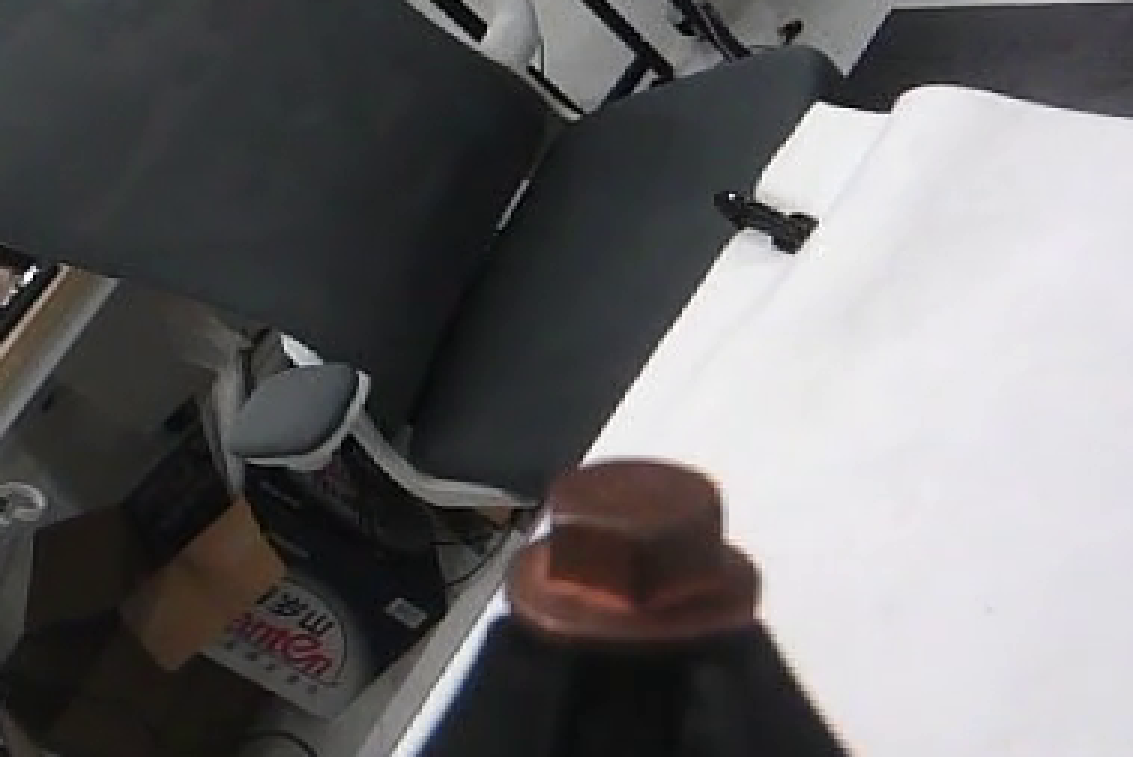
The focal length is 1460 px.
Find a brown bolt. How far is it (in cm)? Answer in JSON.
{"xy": [629, 567], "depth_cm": 10.7}
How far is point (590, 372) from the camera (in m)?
1.357
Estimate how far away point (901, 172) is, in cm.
68.2
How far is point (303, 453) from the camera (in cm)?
117.0
